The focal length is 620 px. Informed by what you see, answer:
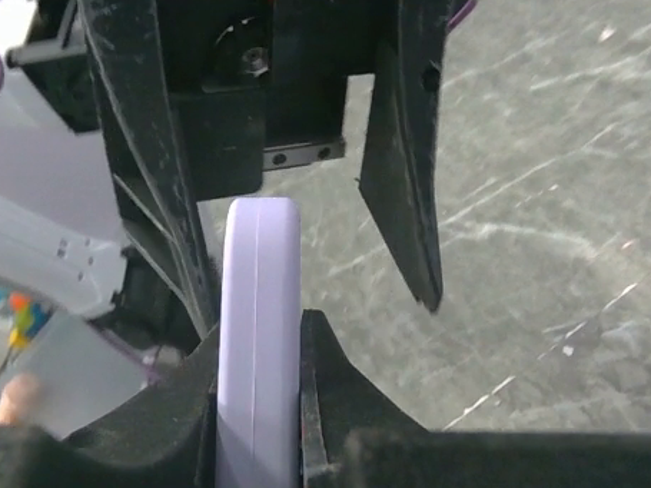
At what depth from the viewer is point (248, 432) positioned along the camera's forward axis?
0.086m

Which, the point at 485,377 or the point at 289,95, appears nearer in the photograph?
the point at 289,95

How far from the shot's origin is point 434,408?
475mm

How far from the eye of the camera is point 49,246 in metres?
0.522

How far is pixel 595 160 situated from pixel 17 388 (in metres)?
0.833

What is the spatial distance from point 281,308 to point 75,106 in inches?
10.58

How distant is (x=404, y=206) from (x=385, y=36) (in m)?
0.061

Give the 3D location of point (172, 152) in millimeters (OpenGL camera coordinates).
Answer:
(-49, 29, -195)

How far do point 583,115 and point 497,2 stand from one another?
0.569 ft

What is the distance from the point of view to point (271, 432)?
8.6 cm

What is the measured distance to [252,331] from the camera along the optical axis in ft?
0.307

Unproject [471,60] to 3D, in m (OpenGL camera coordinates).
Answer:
(0.137, 0.173, -0.589)

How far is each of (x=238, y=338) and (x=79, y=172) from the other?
0.817 meters

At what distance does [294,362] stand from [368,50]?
166mm

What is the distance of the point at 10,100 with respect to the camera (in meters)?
0.319

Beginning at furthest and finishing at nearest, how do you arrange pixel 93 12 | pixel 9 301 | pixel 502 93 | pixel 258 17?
1. pixel 9 301
2. pixel 502 93
3. pixel 258 17
4. pixel 93 12

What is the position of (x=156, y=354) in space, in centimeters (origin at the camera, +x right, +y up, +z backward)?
(-17.4, -11.3, -63.2)

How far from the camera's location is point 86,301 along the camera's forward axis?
1.815ft

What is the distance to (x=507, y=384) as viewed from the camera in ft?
1.457

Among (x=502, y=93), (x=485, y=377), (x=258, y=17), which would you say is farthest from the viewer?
(x=502, y=93)

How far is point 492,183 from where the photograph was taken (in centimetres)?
52.0

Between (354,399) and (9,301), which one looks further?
(9,301)

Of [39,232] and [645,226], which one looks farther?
[39,232]
